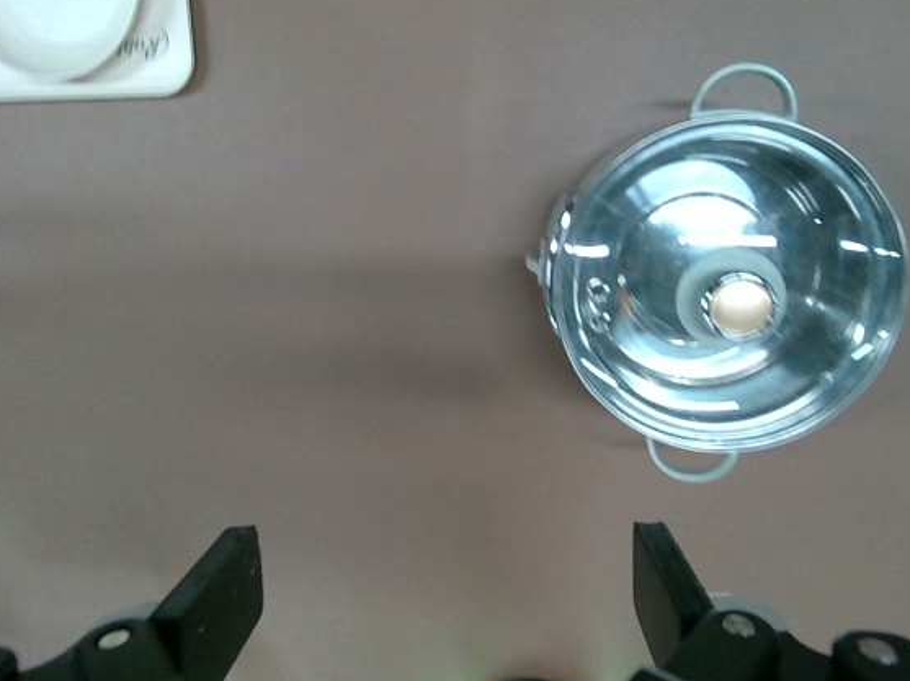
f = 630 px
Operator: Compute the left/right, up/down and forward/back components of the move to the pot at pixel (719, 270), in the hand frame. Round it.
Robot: Right: 16 centimetres / up: 5 centimetres / forward: 25 centimetres
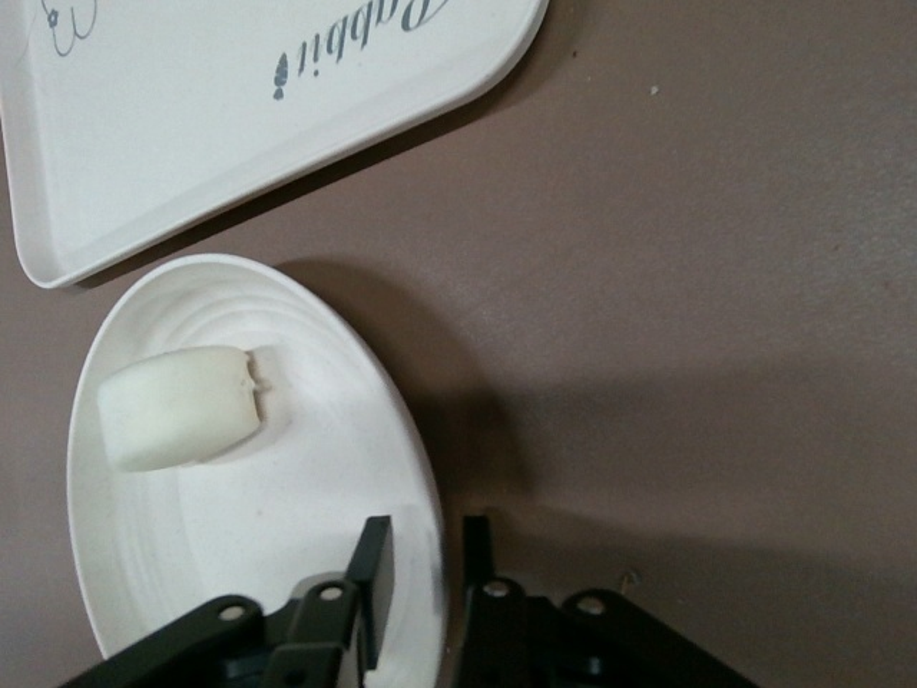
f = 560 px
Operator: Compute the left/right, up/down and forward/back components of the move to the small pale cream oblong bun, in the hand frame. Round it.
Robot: Left: 8 centimetres / up: 4 centimetres / forward: 2 centimetres
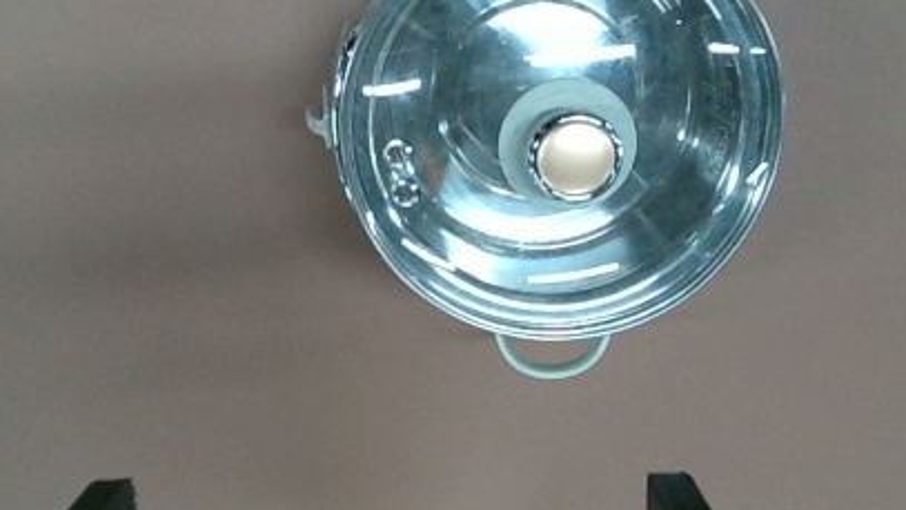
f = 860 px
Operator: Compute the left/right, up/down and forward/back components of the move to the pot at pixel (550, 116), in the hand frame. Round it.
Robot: Right: 6 centimetres / up: 6 centimetres / forward: 26 centimetres
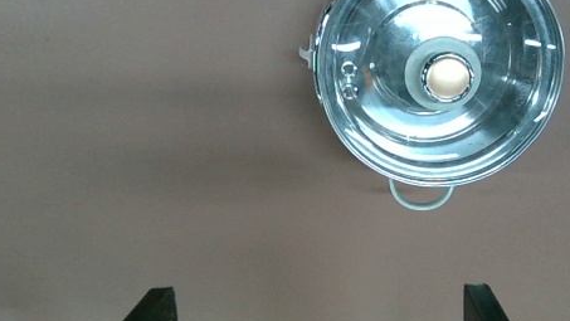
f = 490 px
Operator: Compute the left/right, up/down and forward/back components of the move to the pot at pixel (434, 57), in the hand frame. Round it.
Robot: Right: 9 centimetres / up: 8 centimetres / forward: 27 centimetres
